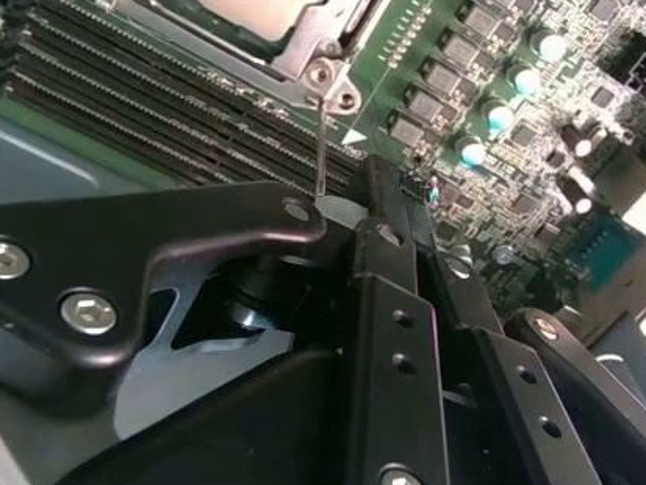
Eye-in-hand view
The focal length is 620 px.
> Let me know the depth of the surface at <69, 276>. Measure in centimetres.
7.5 centimetres
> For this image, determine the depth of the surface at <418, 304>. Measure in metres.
0.099 metres
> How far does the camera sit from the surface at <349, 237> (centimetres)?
12.2 centimetres
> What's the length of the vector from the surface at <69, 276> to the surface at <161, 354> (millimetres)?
26 millimetres
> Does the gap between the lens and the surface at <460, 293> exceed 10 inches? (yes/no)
no
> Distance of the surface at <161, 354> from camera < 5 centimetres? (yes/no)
no
